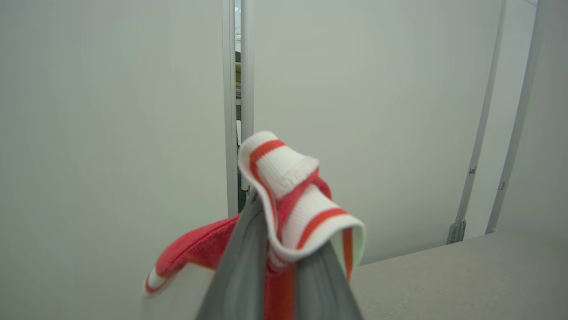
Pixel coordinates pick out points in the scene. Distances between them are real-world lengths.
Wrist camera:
The Euclidean distance from pixel x=60, y=186 to pixel x=94, y=217 measures 103 mm.
The distance between the camera and pixel x=133, y=277 comes out to 600 mm.
Pixel x=94, y=217 lies at roughly 528 mm from the camera.
Pixel x=112, y=170 appears at a camera distance of 517 mm.
Comparing pixel x=447, y=66 and pixel x=60, y=186, the more distant object is pixel x=447, y=66.
From pixel x=112, y=170 to pixel x=447, y=66 it is 1090 mm.
Comparing pixel x=515, y=224 with pixel x=305, y=106, the object at greater depth is pixel x=515, y=224.
